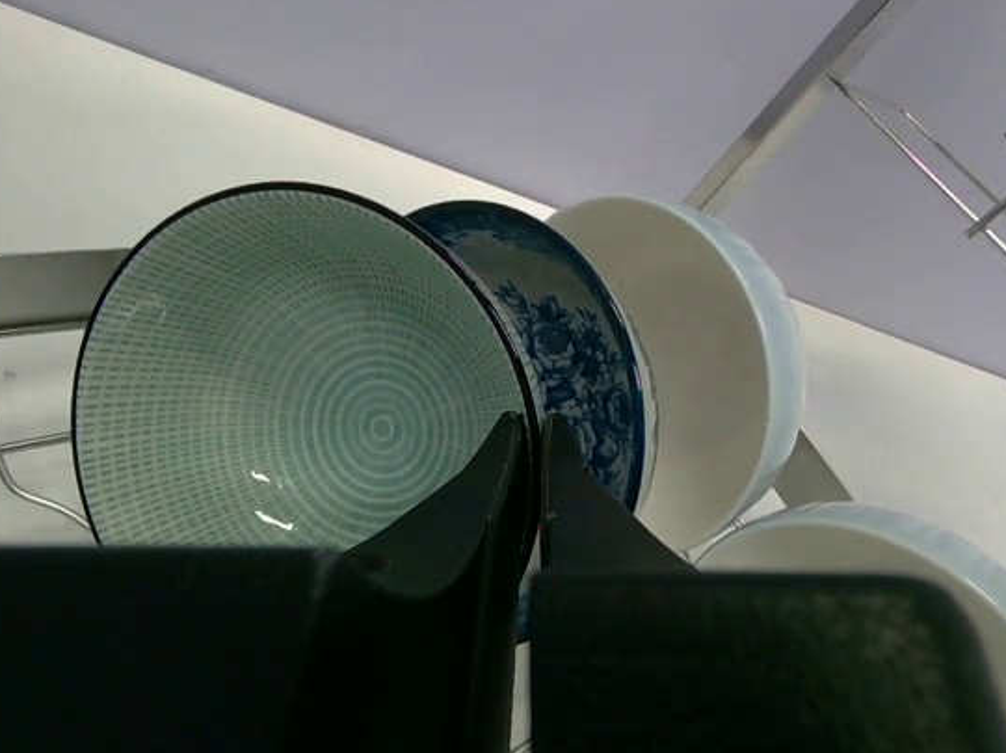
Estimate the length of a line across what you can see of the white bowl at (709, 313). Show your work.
Actual span ≈ 9.6 cm
Opposite edges: (651, 201), (745, 507)
Span in the image = √((745 − 651)² + (507 − 201)²) = 320 px
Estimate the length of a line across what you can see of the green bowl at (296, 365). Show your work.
Actual span ≈ 9.9 cm
Opposite edges: (79, 361), (523, 368)
Span in the image = √((523 − 79)² + (368 − 361)²) = 444 px
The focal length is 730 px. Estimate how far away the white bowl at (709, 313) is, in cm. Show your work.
Distance = focal length × actual span / span in the image = 730 × 9.6 / 320 = 21.9 cm
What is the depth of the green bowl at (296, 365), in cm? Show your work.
Distance = focal length × actual span / span in the image = 730 × 9.9 / 444 = 16.3 cm
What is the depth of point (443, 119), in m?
0.40
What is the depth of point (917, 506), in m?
0.46
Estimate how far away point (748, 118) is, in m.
0.42
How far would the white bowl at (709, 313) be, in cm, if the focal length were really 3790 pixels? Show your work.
Distance = focal length × actual span / span in the image = 3790 × 9.6 / 320 = 113.7 cm
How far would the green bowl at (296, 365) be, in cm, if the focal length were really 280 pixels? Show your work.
Distance = focal length × actual span / span in the image = 280 × 9.9 / 444 = 6.2 cm
